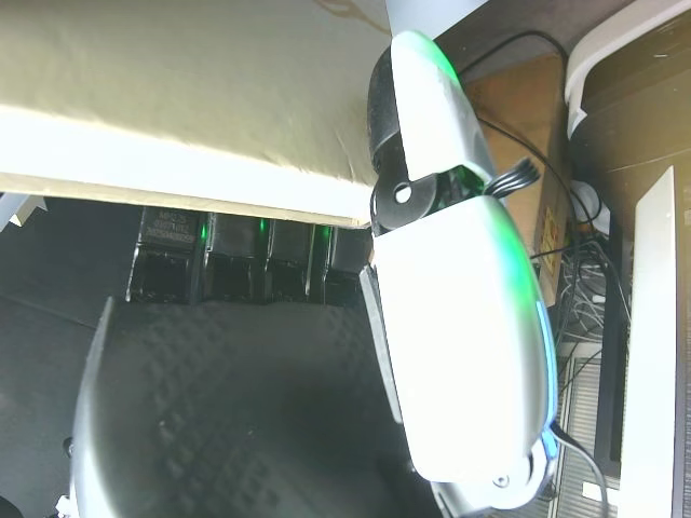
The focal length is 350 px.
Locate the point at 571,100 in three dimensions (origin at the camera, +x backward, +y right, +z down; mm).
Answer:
(-562, 383, -304)

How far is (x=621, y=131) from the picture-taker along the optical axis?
1.748 ft

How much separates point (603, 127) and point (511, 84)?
194 mm

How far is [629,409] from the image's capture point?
0.492 m

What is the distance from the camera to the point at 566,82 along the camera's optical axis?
1.908ft

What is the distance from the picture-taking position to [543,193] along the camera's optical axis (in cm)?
54.1

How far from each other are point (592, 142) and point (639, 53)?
5.68 inches

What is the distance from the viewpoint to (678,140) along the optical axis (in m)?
0.483

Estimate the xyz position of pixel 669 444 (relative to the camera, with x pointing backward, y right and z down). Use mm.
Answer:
(-396, 401, 206)

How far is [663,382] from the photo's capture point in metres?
0.435

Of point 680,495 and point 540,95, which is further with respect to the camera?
point 540,95

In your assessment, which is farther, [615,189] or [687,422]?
[615,189]

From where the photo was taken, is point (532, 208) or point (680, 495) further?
point (532, 208)

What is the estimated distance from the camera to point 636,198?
603 millimetres

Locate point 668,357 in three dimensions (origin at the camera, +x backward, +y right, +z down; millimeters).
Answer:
(-438, 435, 107)

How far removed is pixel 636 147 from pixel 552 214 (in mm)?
172

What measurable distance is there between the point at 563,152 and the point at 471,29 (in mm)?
303

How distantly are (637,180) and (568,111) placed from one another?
172 mm

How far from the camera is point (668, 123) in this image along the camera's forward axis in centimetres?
47.7

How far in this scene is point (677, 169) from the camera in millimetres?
498

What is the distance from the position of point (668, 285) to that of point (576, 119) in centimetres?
30.4
